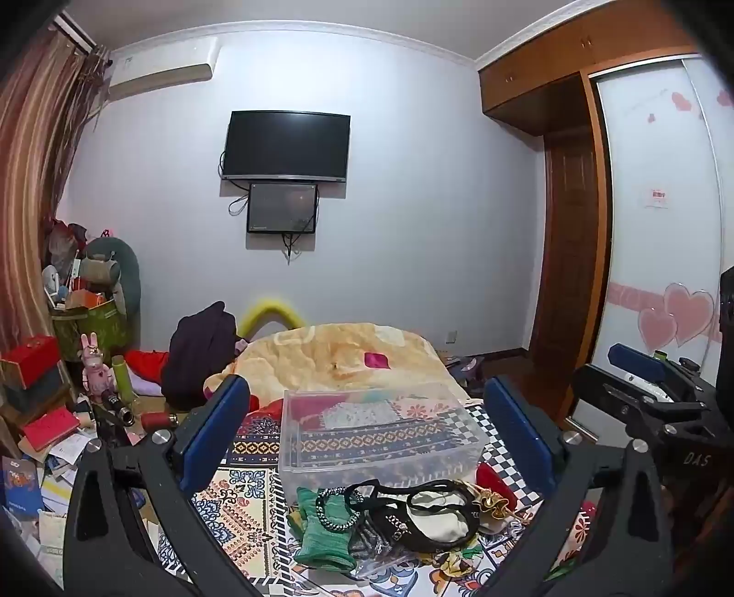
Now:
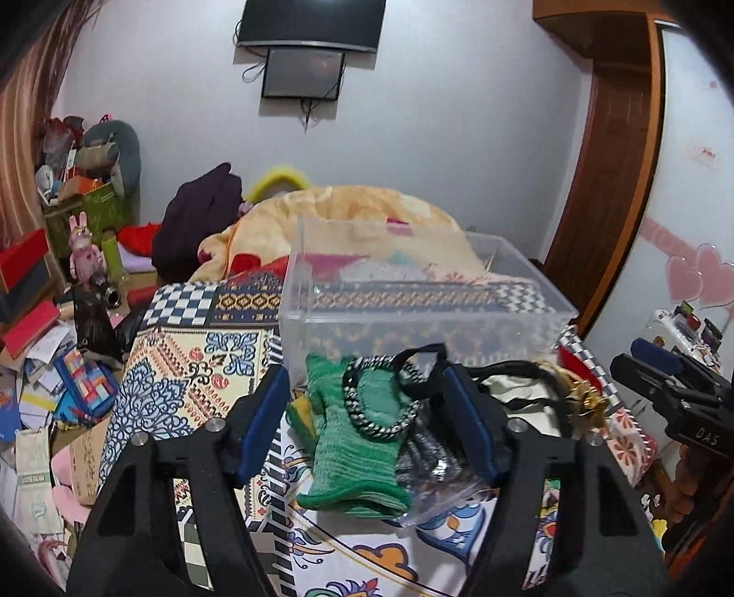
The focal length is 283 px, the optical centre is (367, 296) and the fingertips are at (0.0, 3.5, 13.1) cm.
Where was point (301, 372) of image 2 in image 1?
[294, 497]
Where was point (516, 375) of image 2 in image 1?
[440, 489]
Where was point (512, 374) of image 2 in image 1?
[436, 489]
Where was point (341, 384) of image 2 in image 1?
[315, 505]
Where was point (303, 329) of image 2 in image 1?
[293, 475]
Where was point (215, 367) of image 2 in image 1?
[238, 493]
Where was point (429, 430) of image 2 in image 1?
[372, 527]
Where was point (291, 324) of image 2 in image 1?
[286, 473]
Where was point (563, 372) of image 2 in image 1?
[472, 485]
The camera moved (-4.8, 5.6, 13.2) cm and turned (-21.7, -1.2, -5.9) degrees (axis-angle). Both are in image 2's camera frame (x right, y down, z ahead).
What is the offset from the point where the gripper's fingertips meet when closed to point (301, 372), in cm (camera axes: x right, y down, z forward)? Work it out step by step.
Match in image 1: (294, 497)
Lens distortion: too large to triangulate
Depth ~ 19.8 cm
Right of the camera ~ -4.9 cm
Down from the camera ~ 5.6 cm
Offset = (right, down, depth) - fingertips = (-4.9, 5.6, 19.8) - (0.0, 3.5, 13.1) = (-4.9, 2.1, 6.7) cm
Between the fingers? no
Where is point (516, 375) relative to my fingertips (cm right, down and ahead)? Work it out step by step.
Match in image 1: (440, 489)
Lens distortion: too large to triangulate
Depth ~ 19.2 cm
Right of the camera ~ 11.6 cm
Down from the camera ~ 6.2 cm
Offset = (right, down, depth) - fingertips = (11.6, 6.2, 19.2) - (0.0, 3.5, 13.1) = (11.6, 2.7, 6.1) cm
Between the fingers? no
